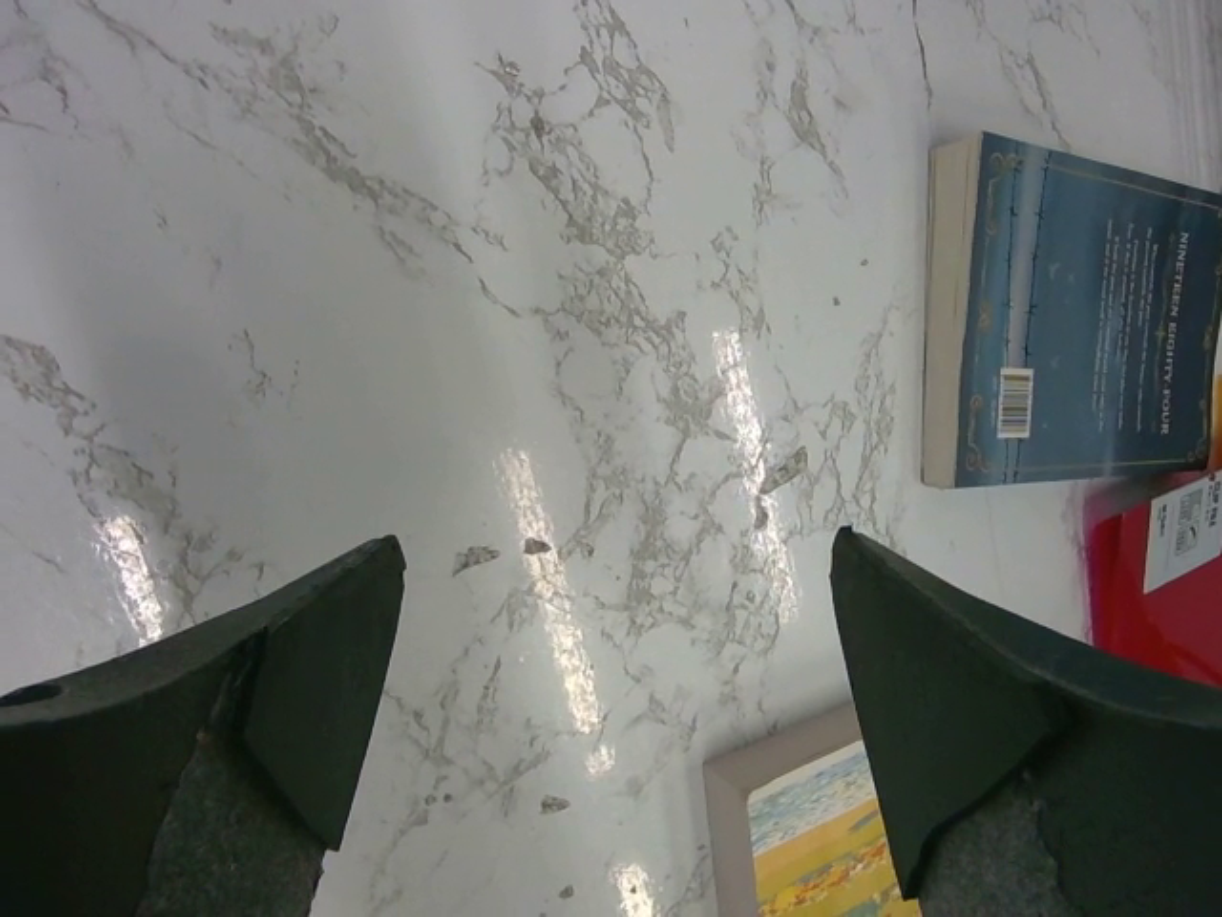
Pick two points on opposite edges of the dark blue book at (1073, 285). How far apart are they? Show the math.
Real size ≈ 14.5 cm
Edge pixels: (1069, 478), (1077, 157)
Size in pixels = √((1077 − 1069)² + (478 − 157)²) = 321 px
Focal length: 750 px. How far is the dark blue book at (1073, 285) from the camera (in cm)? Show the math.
Distance = focal length × real size / size in pixels = 750 × 14.5 / 321 = 33.9 cm
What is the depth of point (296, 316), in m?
0.21
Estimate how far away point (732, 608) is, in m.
0.29
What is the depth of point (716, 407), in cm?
27.7
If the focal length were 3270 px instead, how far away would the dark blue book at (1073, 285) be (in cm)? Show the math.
Distance = focal length × real size / size in pixels = 3270 × 14.5 / 321 = 147.7 cm
